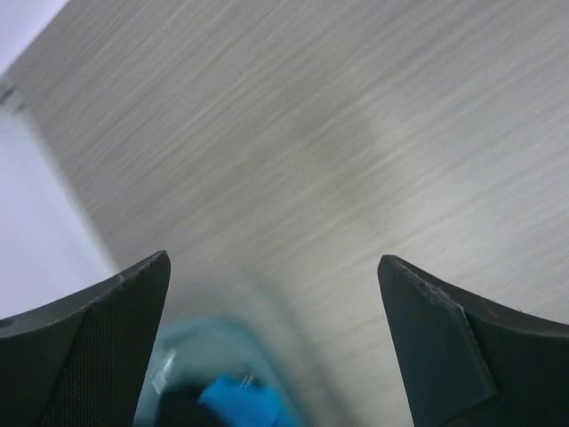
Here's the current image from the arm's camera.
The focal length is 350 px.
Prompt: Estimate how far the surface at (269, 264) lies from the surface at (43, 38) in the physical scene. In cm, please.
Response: 43.3

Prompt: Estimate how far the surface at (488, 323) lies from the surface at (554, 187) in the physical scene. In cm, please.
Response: 33.4

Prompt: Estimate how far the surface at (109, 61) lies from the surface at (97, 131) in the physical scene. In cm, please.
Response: 9.1

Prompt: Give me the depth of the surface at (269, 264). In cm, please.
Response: 42.3

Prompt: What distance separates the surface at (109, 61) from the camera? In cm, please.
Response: 44.4

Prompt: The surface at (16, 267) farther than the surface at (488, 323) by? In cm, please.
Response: 36.7

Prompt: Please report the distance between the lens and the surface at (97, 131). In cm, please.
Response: 46.6

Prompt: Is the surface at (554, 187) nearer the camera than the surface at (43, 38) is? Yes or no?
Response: Yes

